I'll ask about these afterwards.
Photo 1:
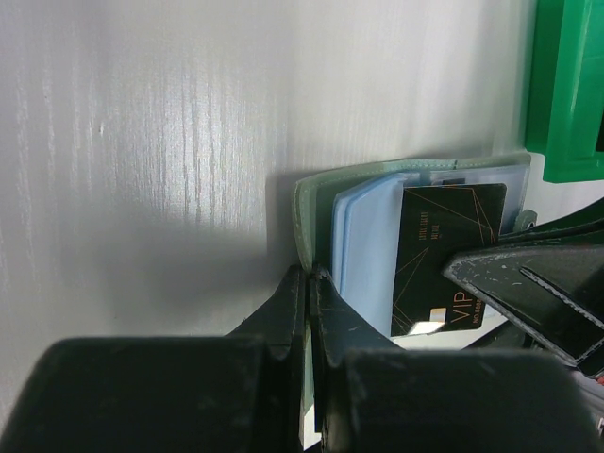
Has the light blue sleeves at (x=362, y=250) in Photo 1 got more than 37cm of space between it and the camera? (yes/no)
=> no
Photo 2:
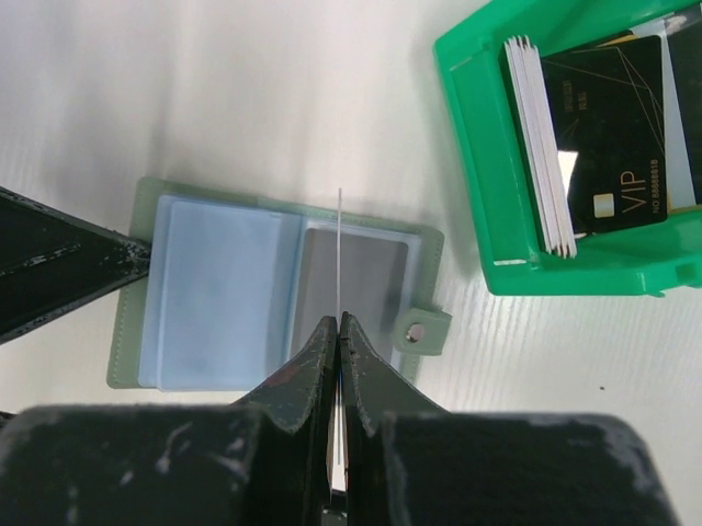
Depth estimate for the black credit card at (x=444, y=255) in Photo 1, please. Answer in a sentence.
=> The camera sees the black credit card at (x=444, y=255) in Photo 1 at a depth of 18.5cm.
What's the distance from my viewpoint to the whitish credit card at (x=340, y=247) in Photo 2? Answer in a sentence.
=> The photo places the whitish credit card at (x=340, y=247) in Photo 2 at a depth of 22.7cm.
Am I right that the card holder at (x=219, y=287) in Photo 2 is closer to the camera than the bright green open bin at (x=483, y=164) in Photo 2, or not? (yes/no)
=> no
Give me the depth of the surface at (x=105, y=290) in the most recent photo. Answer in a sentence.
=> The photo places the surface at (x=105, y=290) in the most recent photo at a depth of 19.5cm.
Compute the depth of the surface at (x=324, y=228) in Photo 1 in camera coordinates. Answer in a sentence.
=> The surface at (x=324, y=228) in Photo 1 is at a depth of 15.1cm.
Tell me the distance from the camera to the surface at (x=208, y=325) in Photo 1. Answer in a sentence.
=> The z-distance from the camera to the surface at (x=208, y=325) in Photo 1 is 13.0cm.
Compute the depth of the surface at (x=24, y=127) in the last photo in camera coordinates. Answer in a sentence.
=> The camera's distance to the surface at (x=24, y=127) in the last photo comes out to 23.9cm.
